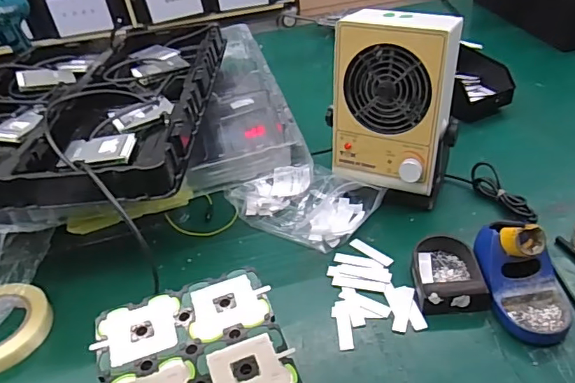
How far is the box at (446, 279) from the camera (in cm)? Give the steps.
Endpoints: (414, 289), (488, 290)
Real size ≈ 8.9 cm
Size in the image = √((488 - 414)² + (290 - 289)²) = 74 px
Focal length ≈ 490 px
Depth = focal length × real size / size in the image = 490 × 8.9 / 74 = 58.9 cm
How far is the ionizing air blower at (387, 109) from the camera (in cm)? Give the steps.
Endpoints: (424, 12), (408, 204)
Real size ≈ 26.0 cm
Size in the image = √((424 - 408)² + (204 - 12)²) = 193 px
Depth = focal length × real size / size in the image = 490 × 26.0 / 193 = 66.0 cm
